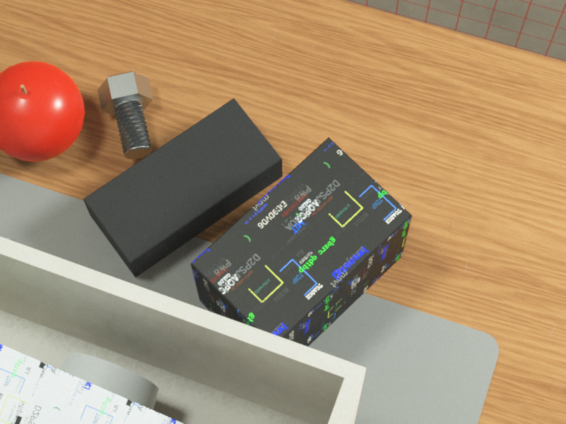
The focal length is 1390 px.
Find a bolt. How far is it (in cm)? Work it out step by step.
Location: (128, 110)
Endpoints: (120, 73), (139, 158)
Span in pixels = √((139 - 120)² + (158 - 73)²) = 87 px
Real span ≈ 5.9 cm
Depth = focal length × real span / span in pixels = 1390 × 5.9 / 87 = 94.3 cm
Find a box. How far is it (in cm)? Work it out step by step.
Location: (184, 187)
Endpoints: (107, 239), (261, 133)
Span in pixels = √((261 - 107)² + (239 - 133)²) = 187 px
Real span ≈ 12.3 cm
Depth = focal length × real span / span in pixels = 1390 × 12.3 / 187 = 91.4 cm
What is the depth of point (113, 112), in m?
0.957
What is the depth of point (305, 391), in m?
0.801
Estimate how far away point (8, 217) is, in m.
0.940
